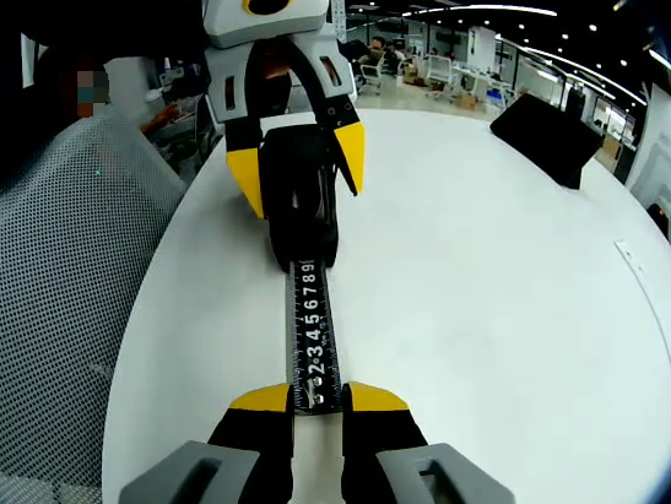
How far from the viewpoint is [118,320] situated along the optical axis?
0.524ft

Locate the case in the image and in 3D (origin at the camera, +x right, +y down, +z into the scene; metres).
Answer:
(301,196), at (-0.021, -0.035, 0.159)

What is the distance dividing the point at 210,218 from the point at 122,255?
99 mm

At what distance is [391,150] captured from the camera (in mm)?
328

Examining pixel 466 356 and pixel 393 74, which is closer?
pixel 466 356

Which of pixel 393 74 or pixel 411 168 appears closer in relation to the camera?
pixel 411 168

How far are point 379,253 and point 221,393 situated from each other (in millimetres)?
147

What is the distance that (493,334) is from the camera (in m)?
0.14

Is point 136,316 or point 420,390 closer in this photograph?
point 420,390

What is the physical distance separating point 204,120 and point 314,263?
1091 millimetres

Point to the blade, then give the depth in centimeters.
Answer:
[313,337], 13.5 centimeters

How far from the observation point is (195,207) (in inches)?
9.94

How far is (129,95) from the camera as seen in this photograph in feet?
4.72

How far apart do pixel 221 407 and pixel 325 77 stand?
0.21m

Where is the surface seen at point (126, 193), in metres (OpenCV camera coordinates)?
(-0.218, -0.064, 0.204)

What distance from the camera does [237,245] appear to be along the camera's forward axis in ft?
0.68

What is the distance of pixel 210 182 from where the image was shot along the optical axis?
291mm

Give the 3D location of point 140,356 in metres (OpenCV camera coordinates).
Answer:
(-0.134, 0.073, 0.132)

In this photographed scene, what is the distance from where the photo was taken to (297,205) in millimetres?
161
